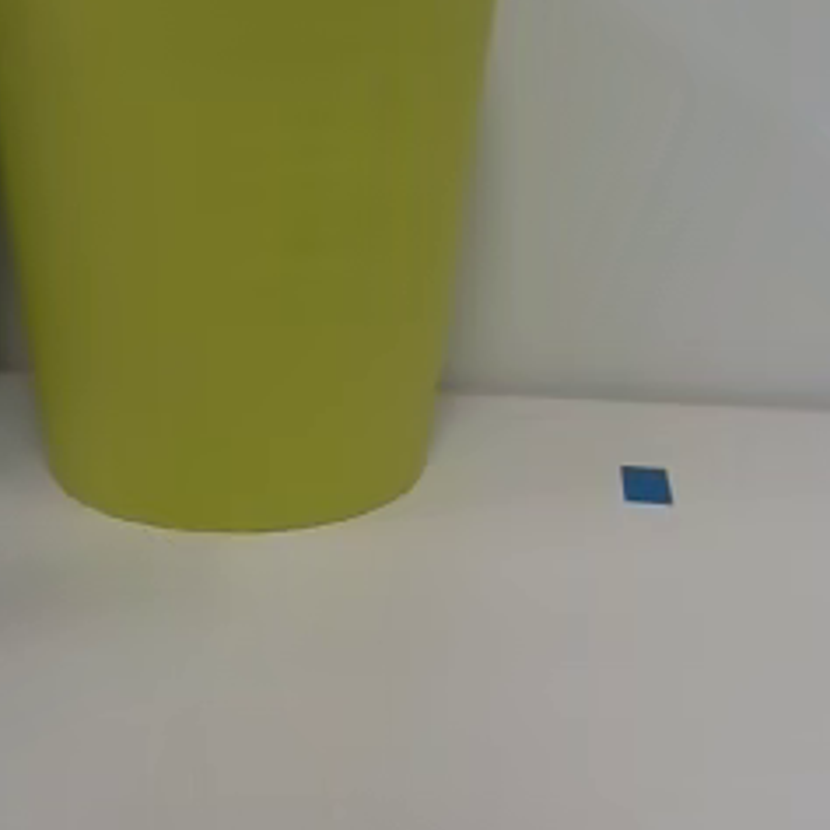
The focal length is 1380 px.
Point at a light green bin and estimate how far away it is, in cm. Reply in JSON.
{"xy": [236, 155], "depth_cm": 44.5}
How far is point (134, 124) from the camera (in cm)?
44.4
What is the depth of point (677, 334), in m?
0.645
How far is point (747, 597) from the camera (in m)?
0.476
